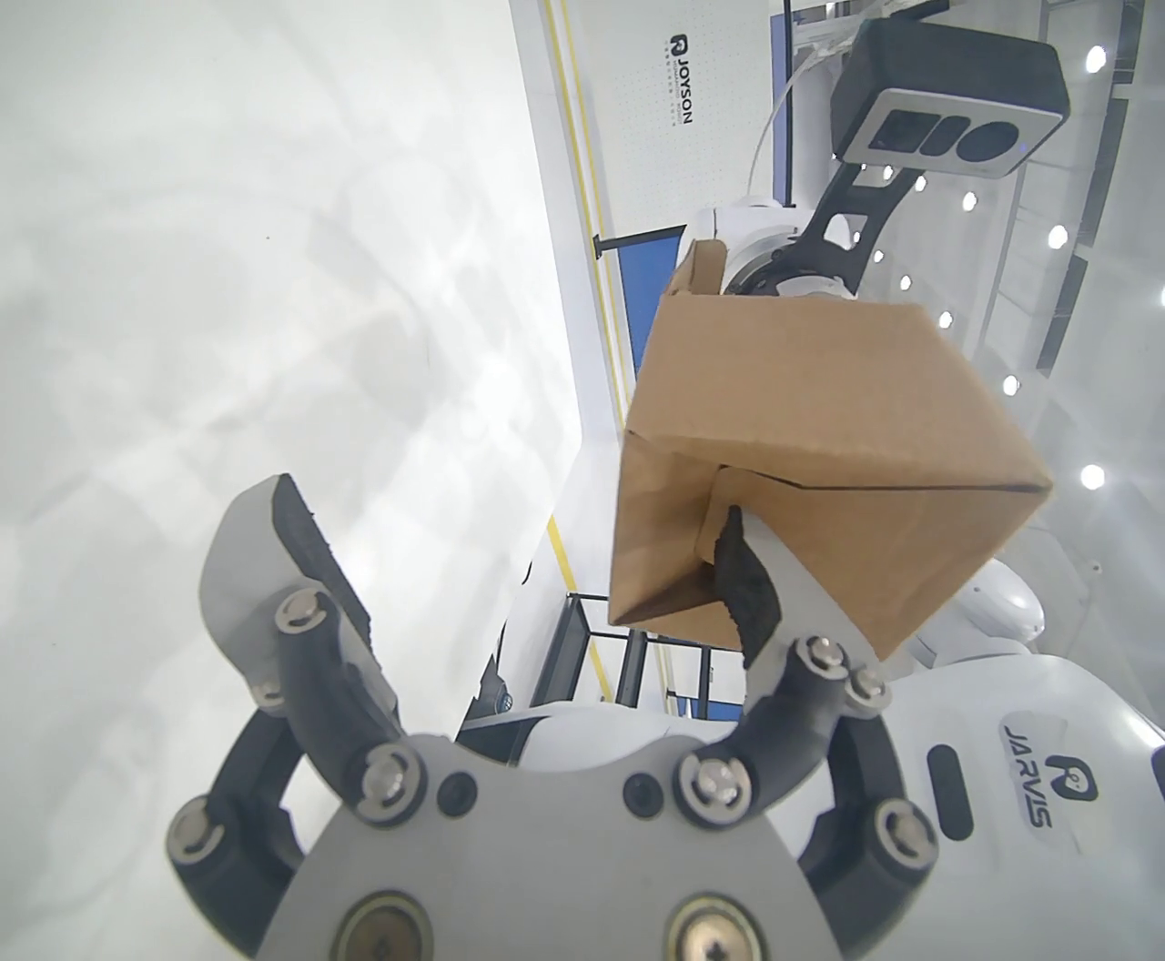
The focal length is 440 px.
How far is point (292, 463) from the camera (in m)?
0.236
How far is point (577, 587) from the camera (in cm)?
255.2
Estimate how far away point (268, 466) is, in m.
0.222
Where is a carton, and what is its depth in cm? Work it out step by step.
Position in the image: (819, 408)
Opposite edges: (626, 424), (1011, 536)
Span in pixels = √((1011 − 626)² + (536 − 424)²) = 401 px
True span ≈ 8.5 cm
Depth = focal length × true span / span in pixels = 440 × 8.5 / 401 = 9.3 cm
